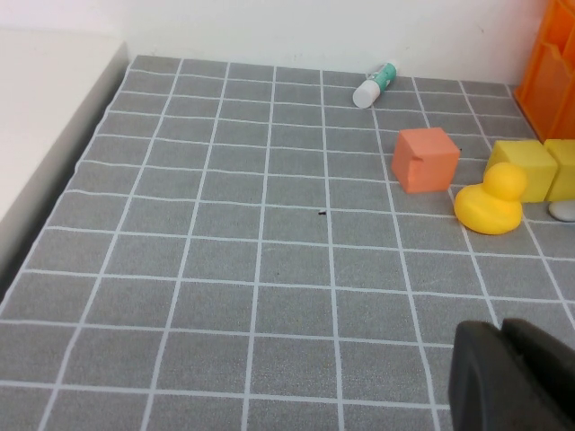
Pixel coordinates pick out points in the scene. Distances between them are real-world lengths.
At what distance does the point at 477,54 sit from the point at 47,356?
0.533 meters

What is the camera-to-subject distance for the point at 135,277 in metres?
0.373

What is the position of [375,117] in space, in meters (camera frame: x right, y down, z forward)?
(0.096, -0.108, 0.565)

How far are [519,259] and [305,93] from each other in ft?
0.957

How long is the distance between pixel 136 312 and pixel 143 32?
390 millimetres

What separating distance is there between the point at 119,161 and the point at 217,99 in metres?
0.143

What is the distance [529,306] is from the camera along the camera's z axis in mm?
375

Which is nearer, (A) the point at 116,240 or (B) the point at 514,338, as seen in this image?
(B) the point at 514,338

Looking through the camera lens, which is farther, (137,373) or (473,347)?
(137,373)

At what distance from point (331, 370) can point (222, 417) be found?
0.230ft

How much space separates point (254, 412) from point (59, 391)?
0.360ft

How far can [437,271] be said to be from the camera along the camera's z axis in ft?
1.297

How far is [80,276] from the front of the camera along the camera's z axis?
372 millimetres

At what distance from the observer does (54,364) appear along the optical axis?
1.048ft

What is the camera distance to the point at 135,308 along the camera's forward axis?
353 millimetres

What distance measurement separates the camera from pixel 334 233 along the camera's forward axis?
42.2cm

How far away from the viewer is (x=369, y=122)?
1.823ft

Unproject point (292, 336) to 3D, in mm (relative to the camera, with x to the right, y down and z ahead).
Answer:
(6, 73, 343)

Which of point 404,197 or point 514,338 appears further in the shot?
point 404,197

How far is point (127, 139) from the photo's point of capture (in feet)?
1.651

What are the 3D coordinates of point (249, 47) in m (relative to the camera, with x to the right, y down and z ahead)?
(-0.039, -0.199, 0.624)

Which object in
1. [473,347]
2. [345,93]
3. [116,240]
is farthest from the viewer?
[345,93]

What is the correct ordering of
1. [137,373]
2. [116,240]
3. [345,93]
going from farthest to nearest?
[345,93] > [116,240] > [137,373]
